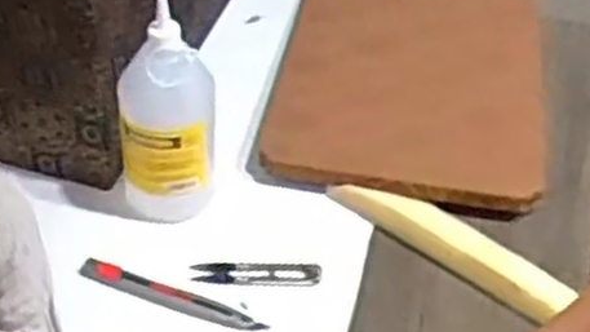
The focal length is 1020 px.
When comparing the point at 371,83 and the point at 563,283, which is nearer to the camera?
the point at 563,283

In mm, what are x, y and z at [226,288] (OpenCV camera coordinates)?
(-53, 95, 795)

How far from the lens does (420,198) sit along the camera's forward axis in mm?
864

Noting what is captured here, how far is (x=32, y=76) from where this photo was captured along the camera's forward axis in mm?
820

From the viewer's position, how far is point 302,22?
1053 millimetres

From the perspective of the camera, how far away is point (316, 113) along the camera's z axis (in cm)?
91.7

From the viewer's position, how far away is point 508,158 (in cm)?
88.7

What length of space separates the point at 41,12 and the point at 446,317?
38.5 centimetres

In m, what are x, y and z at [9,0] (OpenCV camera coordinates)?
(-0.222, -0.129, 0.770)

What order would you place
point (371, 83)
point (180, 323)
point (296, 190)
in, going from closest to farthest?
point (180, 323) < point (296, 190) < point (371, 83)

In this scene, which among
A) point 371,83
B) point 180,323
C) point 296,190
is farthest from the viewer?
point 371,83

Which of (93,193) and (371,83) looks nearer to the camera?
(93,193)

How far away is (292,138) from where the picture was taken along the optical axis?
87.5cm

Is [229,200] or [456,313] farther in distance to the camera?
[229,200]

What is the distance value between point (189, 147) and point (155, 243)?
8.9cm

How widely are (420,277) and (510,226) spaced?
0.294ft

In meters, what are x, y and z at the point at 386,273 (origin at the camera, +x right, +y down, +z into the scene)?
(0.070, 0.083, 0.815)

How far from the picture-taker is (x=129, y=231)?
84.0 centimetres

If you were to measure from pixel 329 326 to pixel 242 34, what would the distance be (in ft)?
1.336

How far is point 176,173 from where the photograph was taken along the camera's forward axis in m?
0.815

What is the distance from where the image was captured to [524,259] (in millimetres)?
831

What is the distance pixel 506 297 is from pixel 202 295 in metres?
0.230

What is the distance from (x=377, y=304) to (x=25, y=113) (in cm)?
33.1
